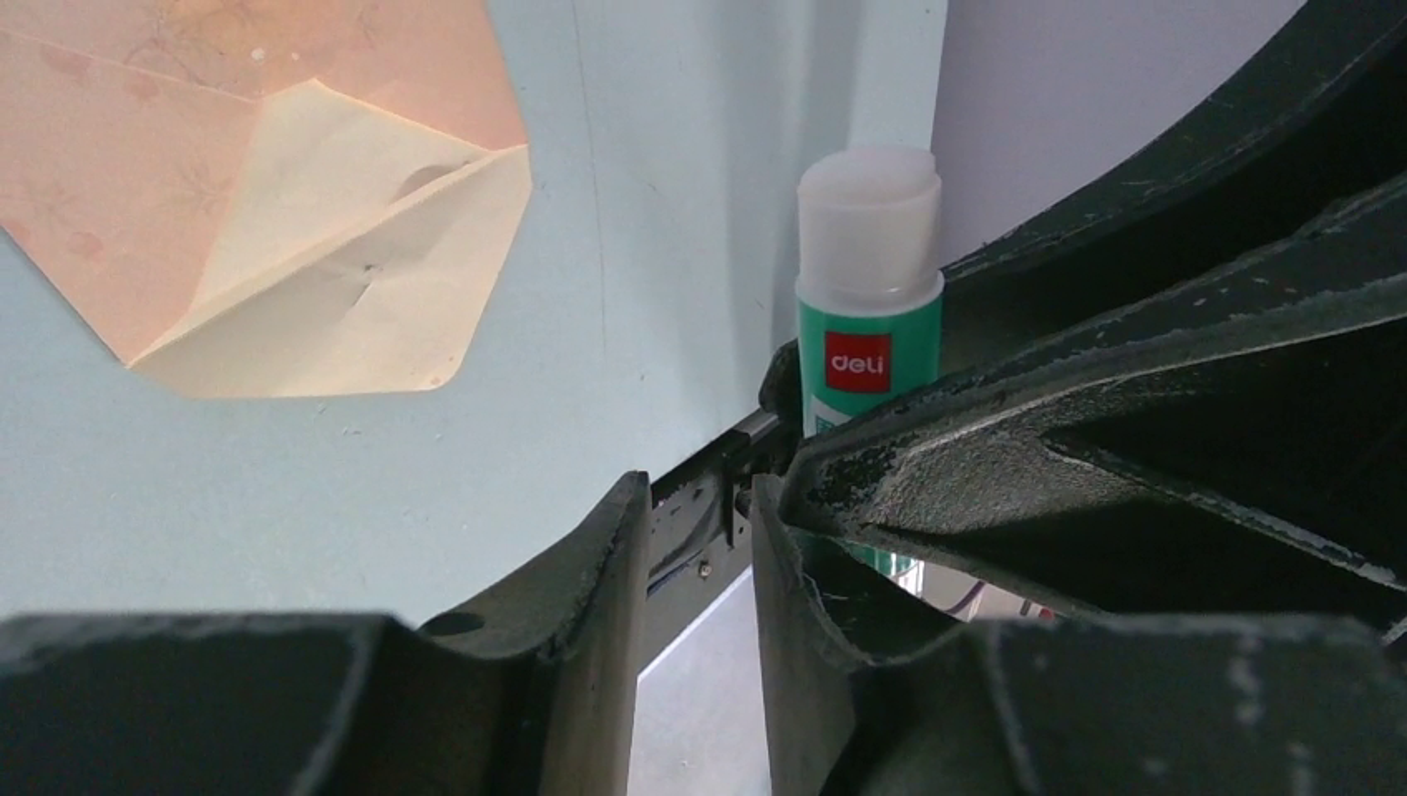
From one end to the other, the green-labelled glue stick seen at (871, 189) is roughly 0.03 m.
The span of the green-labelled glue stick seen at (871, 189) from edge to edge is 0.02 m.
Given the green-labelled glue stick seen at (871, 189) and the envelope seen at (266, 174), the farther one from the lens is the envelope.
